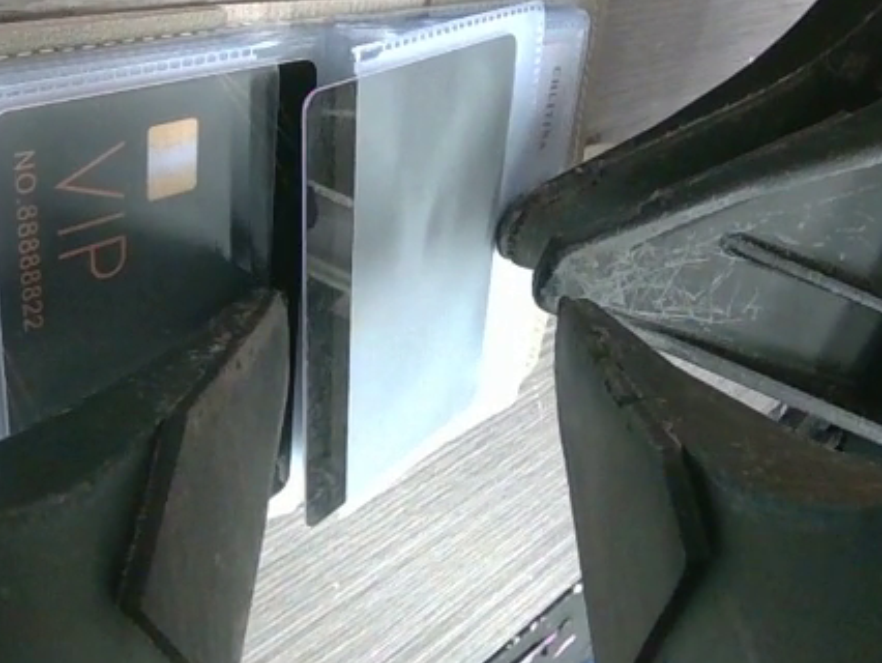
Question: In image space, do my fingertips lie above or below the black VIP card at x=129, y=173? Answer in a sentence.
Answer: In the picture, the fingertips are below the black VIP card at x=129, y=173.

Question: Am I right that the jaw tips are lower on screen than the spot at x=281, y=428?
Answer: No.

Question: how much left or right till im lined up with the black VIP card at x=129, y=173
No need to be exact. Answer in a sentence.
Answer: For the fingers to line up with the black VIP card at x=129, y=173, the hand should shift 4 cm left.

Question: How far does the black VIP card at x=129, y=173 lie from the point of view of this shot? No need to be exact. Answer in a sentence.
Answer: Along the camera's viewing axis, the black VIP card at x=129, y=173 is 12 cm out.

